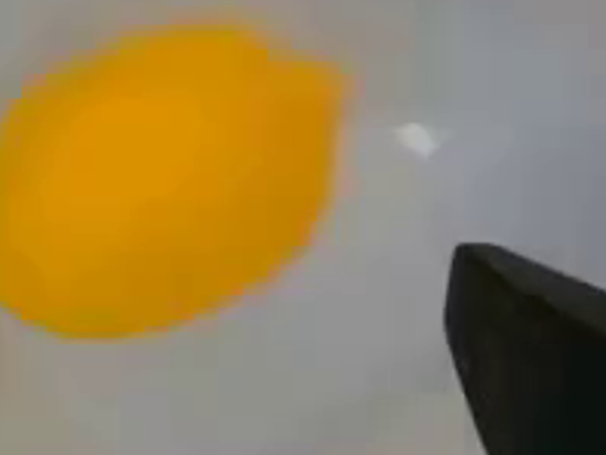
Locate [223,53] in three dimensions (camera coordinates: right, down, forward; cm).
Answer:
(-1.6, -3.4, 19.6)

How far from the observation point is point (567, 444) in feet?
0.316

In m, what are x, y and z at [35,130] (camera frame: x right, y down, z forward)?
(-0.054, -0.019, 0.195)

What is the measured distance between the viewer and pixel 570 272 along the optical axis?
22.1 centimetres

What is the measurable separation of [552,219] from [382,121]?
0.131 ft

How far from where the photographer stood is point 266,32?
197 mm

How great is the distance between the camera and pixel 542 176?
0.213 meters

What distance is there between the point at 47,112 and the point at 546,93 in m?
0.098

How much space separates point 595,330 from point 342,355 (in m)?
0.132

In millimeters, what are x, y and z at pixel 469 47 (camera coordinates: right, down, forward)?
(31, -35, 203)

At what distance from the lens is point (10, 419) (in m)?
0.219

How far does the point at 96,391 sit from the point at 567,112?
0.371 feet

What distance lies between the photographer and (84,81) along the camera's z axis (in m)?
0.194

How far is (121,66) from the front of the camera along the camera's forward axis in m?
0.194

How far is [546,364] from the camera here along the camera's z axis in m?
0.098

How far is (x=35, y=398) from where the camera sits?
0.218 m
